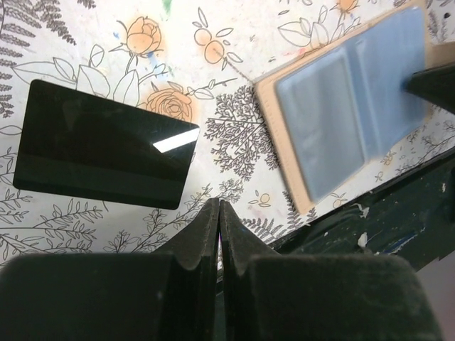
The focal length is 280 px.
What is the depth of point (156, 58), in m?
0.146
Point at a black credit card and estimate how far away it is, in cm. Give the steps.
Position in the image: (89, 145)
Endpoints: (97, 198), (115, 102)
Apparent size = sqrt((115 - 97)**2 + (198 - 102)**2) = 98 px
True size ~ 5.3 cm
Depth = focal length * true size / apparent size = 280 * 5.3 / 98 = 15.1 cm
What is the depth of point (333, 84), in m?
0.188
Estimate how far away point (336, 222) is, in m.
0.243
